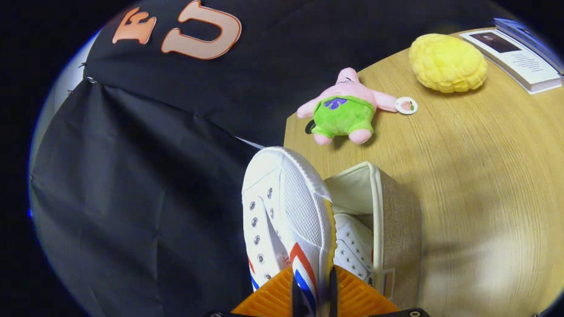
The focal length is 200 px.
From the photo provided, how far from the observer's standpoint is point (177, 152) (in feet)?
2.792

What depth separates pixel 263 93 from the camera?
2.836 ft

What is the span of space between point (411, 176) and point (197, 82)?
951 mm

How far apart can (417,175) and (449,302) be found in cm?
26.4

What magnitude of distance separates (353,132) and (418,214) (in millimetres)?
226

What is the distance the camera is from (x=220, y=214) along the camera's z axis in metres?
0.804

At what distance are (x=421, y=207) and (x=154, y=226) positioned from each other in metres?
0.881

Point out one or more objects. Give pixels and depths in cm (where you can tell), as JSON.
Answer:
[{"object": "white canvas shoe", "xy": [286, 214], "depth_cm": 12.4}, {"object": "open beige storage box", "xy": [395, 220], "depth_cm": 17.6}, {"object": "plush toy", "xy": [342, 108], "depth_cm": 39.4}, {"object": "table", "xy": [497, 201]}]

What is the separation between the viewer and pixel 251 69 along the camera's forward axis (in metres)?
0.753

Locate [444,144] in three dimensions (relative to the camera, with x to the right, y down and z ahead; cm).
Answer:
(27.7, -4.0, 26.0)

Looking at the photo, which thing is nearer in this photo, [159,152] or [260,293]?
[260,293]

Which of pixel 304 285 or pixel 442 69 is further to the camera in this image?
pixel 442 69

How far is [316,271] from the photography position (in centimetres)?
10.2

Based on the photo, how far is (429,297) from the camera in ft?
0.531

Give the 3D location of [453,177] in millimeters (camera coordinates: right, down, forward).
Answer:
(269, 23, 226)

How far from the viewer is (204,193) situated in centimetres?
82.5

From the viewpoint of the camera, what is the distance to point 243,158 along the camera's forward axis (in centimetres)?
100.9

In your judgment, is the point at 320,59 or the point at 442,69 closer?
the point at 442,69
